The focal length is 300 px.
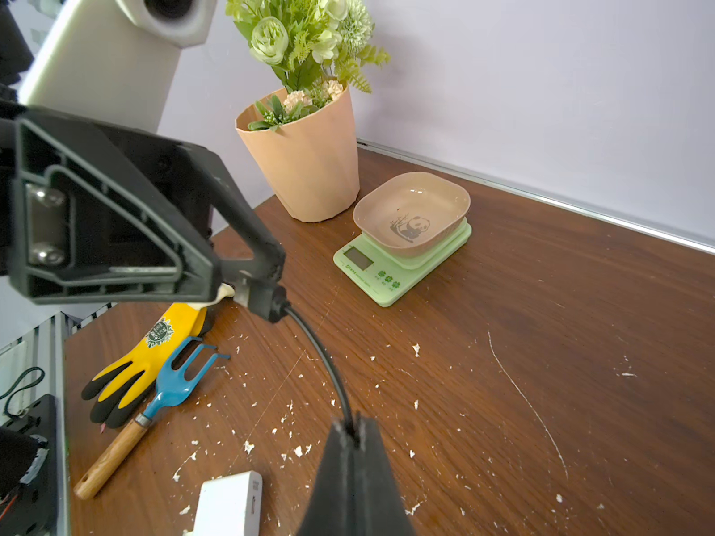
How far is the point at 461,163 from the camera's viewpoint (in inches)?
23.35

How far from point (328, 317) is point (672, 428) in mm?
354

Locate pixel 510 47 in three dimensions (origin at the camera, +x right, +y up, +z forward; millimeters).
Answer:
(208, 282, 424)

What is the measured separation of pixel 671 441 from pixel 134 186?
1.344ft

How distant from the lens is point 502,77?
453mm

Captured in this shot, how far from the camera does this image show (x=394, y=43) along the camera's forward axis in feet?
1.827

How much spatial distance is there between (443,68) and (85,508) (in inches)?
29.55

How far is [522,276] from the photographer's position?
1.321ft

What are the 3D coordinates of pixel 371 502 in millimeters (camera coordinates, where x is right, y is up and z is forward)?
(3, -46, 63)

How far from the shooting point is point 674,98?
1.096 ft

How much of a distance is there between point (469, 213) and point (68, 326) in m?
0.799

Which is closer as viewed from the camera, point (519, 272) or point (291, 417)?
point (291, 417)

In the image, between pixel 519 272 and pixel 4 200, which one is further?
pixel 519 272

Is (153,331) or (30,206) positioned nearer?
(30,206)

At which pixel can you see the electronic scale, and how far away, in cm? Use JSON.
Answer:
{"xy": [401, 266], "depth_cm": 43.1}

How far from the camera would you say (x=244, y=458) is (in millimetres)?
325

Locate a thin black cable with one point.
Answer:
(318, 347)

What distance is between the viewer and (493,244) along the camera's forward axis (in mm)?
449

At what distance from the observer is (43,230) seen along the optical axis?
110 millimetres
